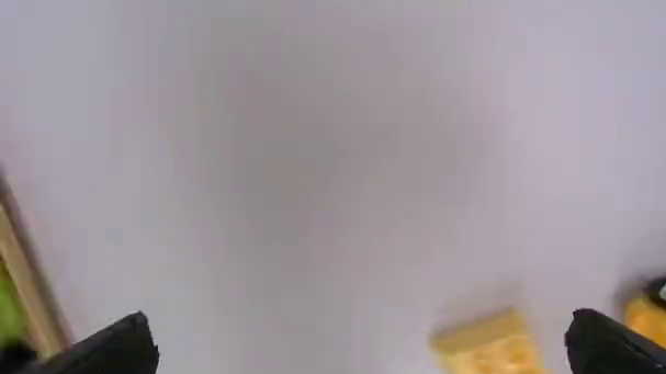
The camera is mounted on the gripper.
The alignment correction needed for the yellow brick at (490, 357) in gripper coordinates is 6 centimetres right and 9 centimetres down.
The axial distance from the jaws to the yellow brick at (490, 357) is 7 centimetres.
